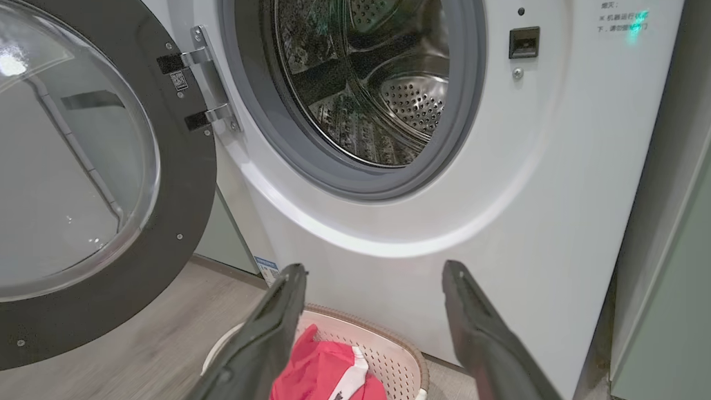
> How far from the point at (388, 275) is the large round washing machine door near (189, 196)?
31.5 centimetres
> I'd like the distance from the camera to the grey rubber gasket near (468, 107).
Close to 32.1 centimetres.
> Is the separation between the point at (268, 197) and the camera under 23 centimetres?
No.
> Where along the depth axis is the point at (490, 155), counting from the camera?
Its depth is about 33.4 centimetres.
